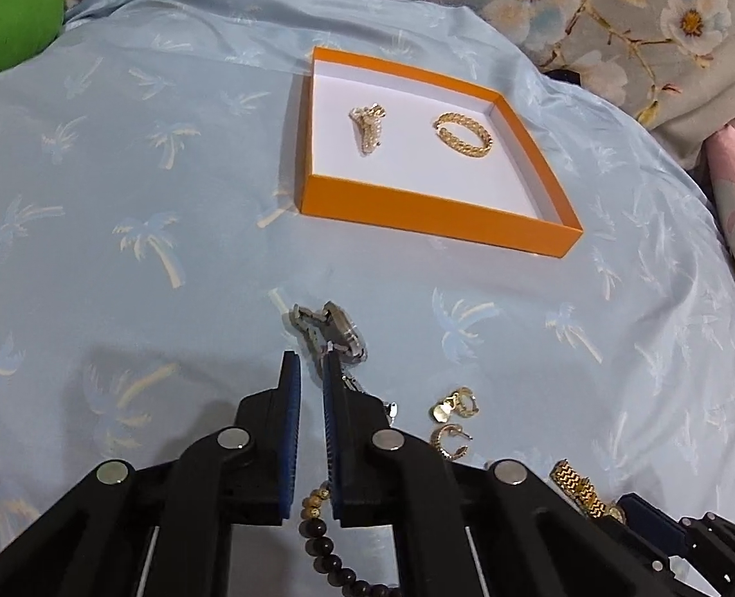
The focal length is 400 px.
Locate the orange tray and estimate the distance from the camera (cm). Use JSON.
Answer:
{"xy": [429, 209], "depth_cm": 23.3}

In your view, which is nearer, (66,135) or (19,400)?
(19,400)

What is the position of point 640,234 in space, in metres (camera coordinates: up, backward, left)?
(0.062, -0.373, -0.320)

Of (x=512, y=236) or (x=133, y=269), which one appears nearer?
(x=133, y=269)

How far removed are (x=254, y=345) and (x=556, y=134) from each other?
1.356ft

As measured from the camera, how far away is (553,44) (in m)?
0.46

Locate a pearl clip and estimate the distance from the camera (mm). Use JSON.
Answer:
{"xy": [368, 128], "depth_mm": 290}

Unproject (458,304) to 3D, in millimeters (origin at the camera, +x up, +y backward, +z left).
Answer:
(-4, -225, -53)

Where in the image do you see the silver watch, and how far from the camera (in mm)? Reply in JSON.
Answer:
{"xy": [333, 333], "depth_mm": 185}

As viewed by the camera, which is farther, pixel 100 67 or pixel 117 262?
pixel 100 67

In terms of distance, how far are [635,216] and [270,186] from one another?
41.9 cm

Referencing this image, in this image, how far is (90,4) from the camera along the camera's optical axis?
31.2 centimetres

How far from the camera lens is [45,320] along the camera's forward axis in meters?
0.14

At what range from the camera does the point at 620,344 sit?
0.831ft

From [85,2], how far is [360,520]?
61.0 cm

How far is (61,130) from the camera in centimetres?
20.5

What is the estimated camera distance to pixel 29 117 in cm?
20.1

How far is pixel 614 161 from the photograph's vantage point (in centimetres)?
41.5

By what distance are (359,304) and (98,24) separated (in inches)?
17.27

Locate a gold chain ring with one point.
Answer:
(463,134)

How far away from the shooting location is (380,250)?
0.23 meters
